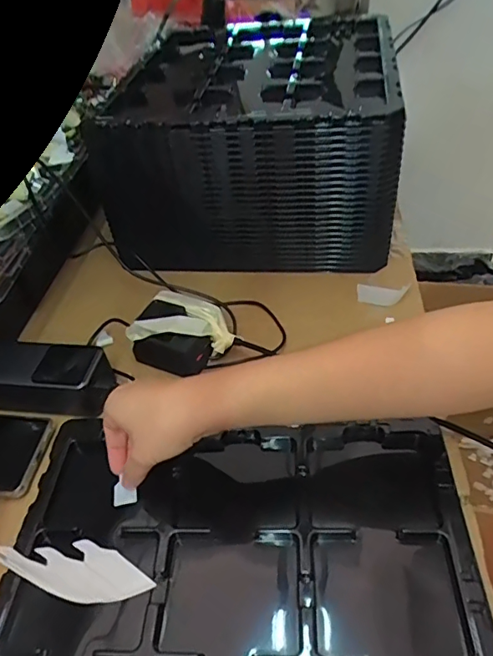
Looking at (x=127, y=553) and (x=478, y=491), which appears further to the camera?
(x=478, y=491)

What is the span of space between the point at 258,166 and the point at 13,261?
10.69 inches

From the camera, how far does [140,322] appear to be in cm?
49.8

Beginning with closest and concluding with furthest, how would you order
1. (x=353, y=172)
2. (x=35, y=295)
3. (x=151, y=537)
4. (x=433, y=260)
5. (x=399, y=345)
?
(x=399, y=345), (x=151, y=537), (x=353, y=172), (x=35, y=295), (x=433, y=260)

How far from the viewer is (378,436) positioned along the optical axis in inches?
16.98

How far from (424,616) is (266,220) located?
58.2cm

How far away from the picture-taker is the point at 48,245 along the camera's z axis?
2.046 ft

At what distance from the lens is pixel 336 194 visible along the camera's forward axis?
54.6 cm

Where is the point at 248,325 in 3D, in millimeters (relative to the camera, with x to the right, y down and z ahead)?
(2, -3, 564)

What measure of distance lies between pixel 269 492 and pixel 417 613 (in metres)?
0.397

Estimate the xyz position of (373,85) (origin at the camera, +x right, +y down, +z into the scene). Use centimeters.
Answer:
(14.9, -28.3, 58.0)

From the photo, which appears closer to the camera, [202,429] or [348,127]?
[202,429]

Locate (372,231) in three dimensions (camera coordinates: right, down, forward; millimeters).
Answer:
(146, -112, 579)

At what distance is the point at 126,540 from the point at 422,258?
4.913 ft

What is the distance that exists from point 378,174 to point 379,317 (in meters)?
0.156

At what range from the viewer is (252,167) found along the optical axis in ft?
1.757

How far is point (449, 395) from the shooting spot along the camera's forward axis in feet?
1.159

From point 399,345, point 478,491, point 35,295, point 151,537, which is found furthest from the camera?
point 478,491

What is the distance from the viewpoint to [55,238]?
63.0 cm

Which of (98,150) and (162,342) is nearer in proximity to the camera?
(162,342)

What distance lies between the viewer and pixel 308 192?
54.7 cm

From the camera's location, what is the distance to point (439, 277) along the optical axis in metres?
1.634

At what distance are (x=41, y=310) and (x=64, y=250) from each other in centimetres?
8.4
